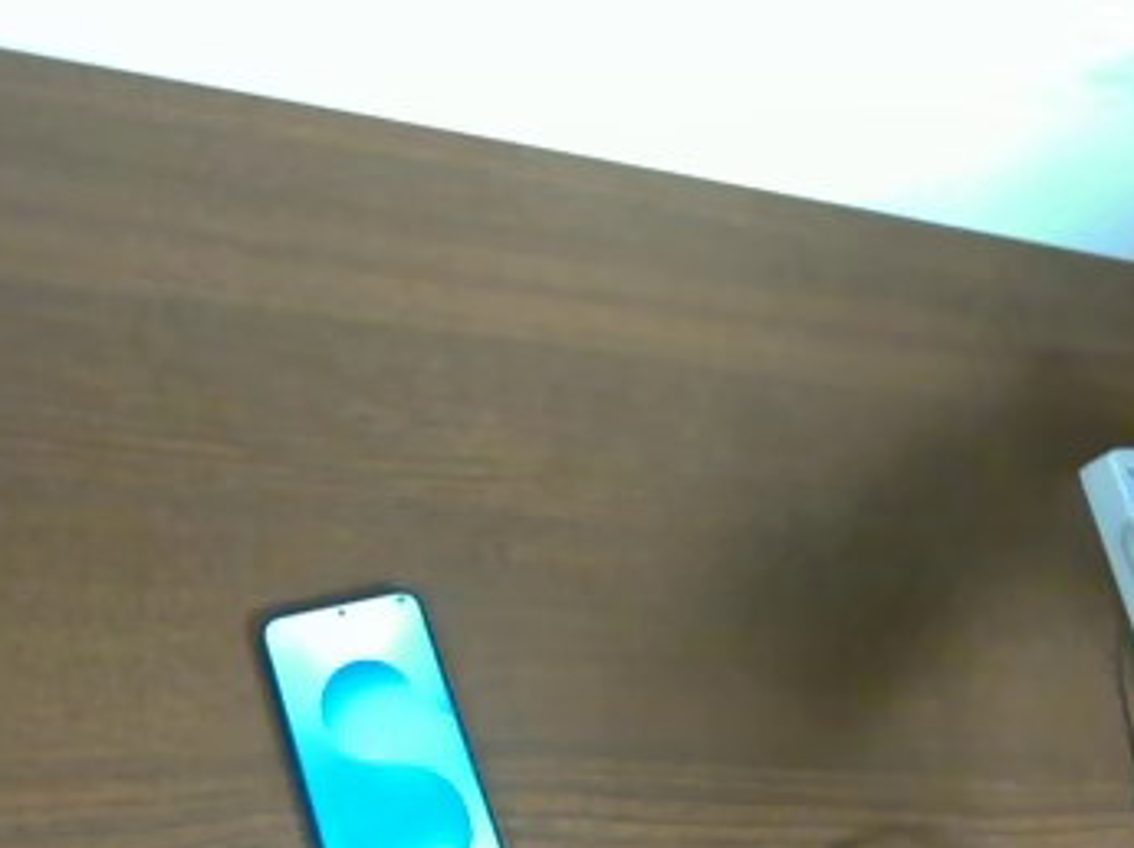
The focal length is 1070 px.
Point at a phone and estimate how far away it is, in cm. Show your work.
Location: (382, 754)
Endpoints: (309, 805), (470, 759)
Apparent size = sqrt((470 - 309)^2 + (805 - 759)^2) = 167 px
Actual size: about 7.2 cm
Depth = focal length * actual size / apparent size = 1070 * 7.2 / 167 = 46.1 cm
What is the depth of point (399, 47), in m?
0.57
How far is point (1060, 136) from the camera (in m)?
0.68
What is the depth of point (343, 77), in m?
0.59
